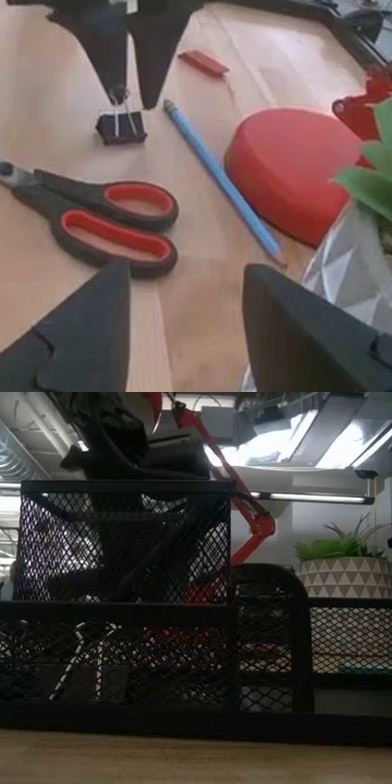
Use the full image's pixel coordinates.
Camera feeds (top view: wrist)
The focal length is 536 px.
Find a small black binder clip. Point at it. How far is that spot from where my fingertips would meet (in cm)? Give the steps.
Where the fingertips would meet: at (188, 296), depth ~ 10.9 cm
Small black binder clip: at (122, 127), depth ~ 38.6 cm
Forward = object depth - fingertip depth = 38.6 - 10.9 = 27.7 cm
Right of the fingertips ~ -2.0 cm
Down from the fingertips ~ -7.4 cm
Straight-line distance = sqrt(forward**2 + right**2 + down**2) = sqrt(27.7**2 + (-2.0)**2 + (-7.4)**2) = 28.7 cm
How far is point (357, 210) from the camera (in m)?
0.152
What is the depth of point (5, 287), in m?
0.259
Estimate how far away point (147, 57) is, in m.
0.361
